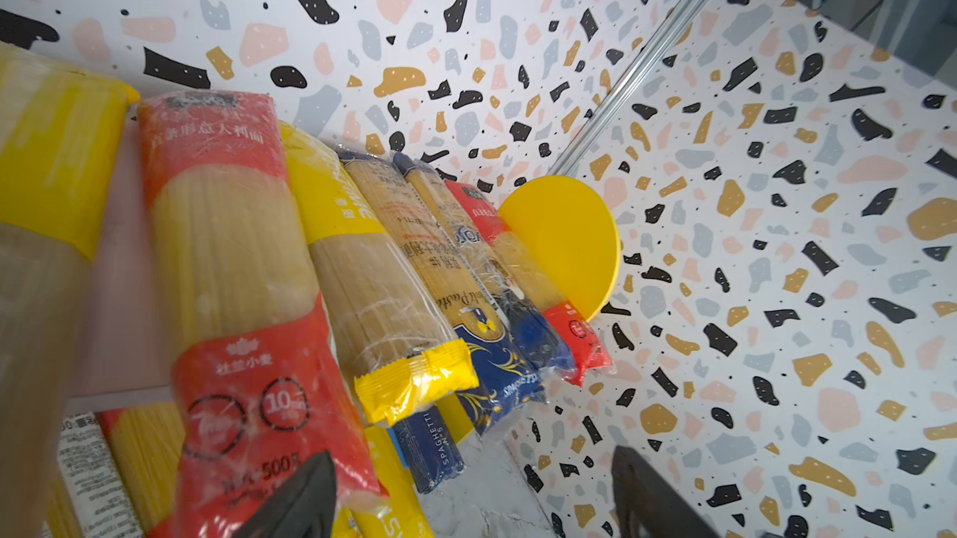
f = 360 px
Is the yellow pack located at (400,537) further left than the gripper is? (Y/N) Y
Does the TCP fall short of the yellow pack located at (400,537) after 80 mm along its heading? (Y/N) Y
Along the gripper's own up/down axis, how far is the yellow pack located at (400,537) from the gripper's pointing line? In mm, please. Approximately 333 mm down.
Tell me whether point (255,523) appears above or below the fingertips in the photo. In the photo, point (255,523) is below the fingertips.
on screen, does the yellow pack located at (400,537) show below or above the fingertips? In the image, the yellow pack located at (400,537) is below the fingertips.
